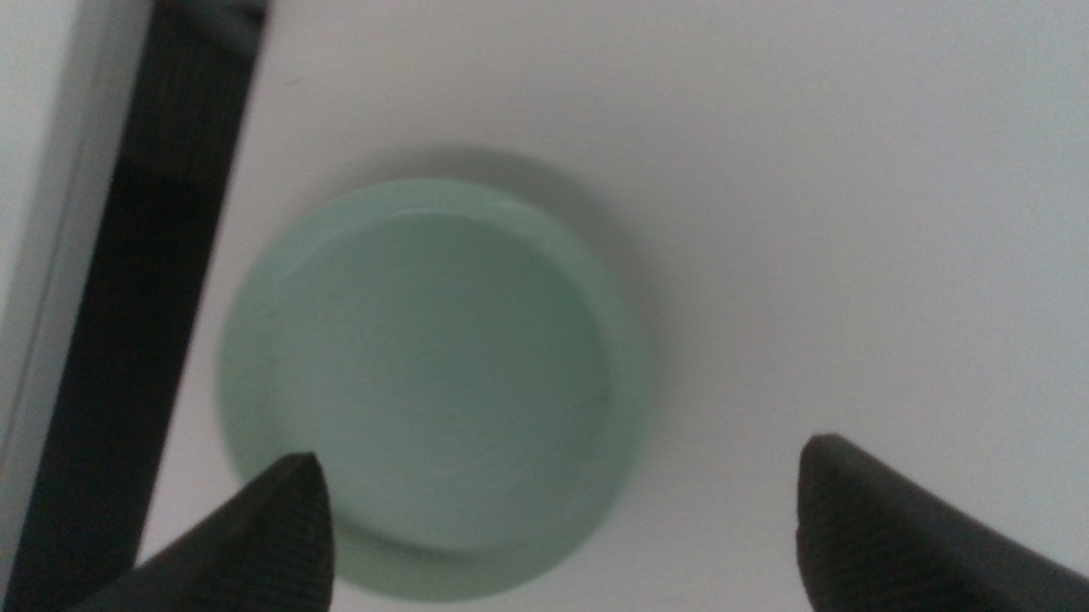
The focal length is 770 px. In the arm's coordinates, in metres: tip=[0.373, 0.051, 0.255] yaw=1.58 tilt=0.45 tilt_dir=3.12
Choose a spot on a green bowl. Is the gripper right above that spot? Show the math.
Green bowl: at (433, 356)
Spot straight below the gripper: (553, 404)
Gap right in the image ≈ -0.053 m
Gap up in the image ≈ 0.024 m
Image right, in the arm's axes = (cos(yaw), sin(yaw)) = (cos(1.58), sin(1.58)) = (-0.009, 1.000)
Image up, in the arm's axes = (-sin(yaw), cos(yaw)) = (-1.000, -0.009)
Move = gap right × image right + gap up × image up = -0.053 × (-0.009, 1.000) + 0.024 × (-1.000, -0.009) = (-0.024, -0.053) m
Target = tip + move = (0.373, 0.051) + (-0.024, -0.053) = (0.349, -0.002) m
Length of the move = √((-0.024)² + (-0.053)²) = 0.058 m
Lined up (within 0.02 m)? 0.058 ≥ 0.02, so no
